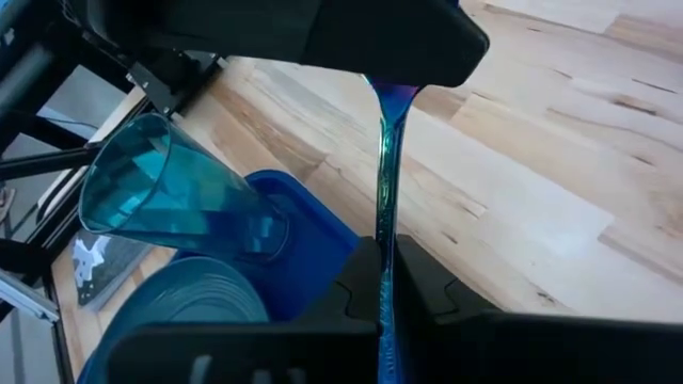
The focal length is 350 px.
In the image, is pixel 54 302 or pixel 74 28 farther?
pixel 74 28

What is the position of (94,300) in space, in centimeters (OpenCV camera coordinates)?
(-32.3, 13.4, 43.9)

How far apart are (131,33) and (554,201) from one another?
0.277m

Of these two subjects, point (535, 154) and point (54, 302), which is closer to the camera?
point (535, 154)

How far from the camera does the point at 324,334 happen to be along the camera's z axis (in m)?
0.035

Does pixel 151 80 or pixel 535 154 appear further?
pixel 151 80

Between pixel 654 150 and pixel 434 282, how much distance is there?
26.5 centimetres

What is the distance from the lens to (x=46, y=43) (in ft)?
2.505

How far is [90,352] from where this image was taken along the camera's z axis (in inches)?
16.66

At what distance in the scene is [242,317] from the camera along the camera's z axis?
324 mm

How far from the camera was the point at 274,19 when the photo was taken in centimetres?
7.6

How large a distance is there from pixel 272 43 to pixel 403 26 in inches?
1.17

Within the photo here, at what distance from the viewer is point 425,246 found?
0.288 meters

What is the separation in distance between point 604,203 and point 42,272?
72.5 cm

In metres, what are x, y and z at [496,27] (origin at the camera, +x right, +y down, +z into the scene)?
(0.148, -0.166, 0.337)

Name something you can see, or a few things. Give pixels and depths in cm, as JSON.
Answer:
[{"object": "blue handle", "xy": [385, 230], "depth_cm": 10.2}]

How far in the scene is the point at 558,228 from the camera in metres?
0.250

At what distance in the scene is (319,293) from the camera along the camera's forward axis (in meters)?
0.313
